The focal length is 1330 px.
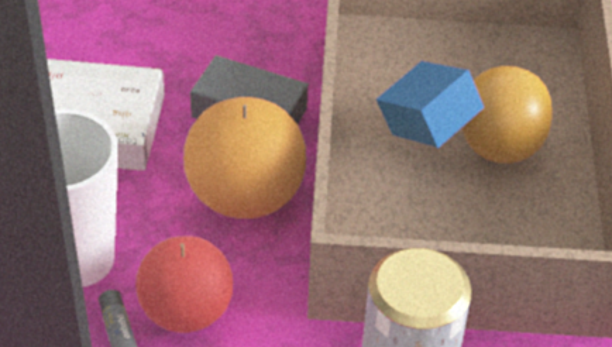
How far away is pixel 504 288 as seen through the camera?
2.623 ft

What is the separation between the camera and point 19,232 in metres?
0.572

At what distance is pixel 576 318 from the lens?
817 millimetres

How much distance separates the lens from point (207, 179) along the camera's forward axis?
84.5cm

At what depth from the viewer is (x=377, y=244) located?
2.555 ft

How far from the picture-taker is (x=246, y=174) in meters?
0.837

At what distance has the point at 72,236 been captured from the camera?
571 millimetres

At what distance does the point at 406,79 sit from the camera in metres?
0.895

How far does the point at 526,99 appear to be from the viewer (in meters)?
0.882
